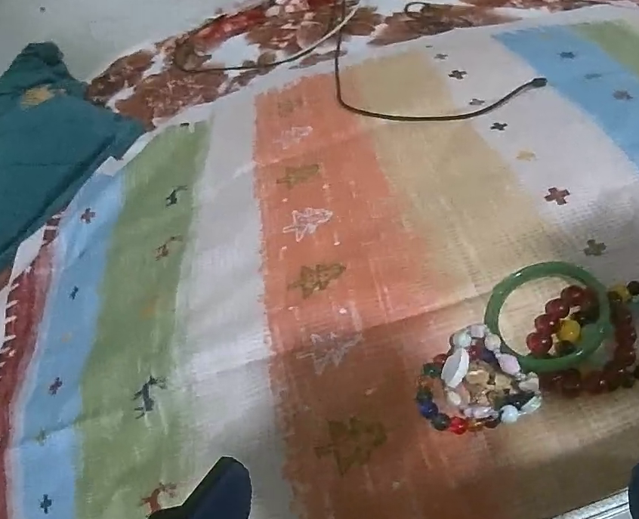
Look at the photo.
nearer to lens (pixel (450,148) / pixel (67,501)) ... pixel (67,501)
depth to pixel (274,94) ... 569 mm
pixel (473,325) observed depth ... 265 mm
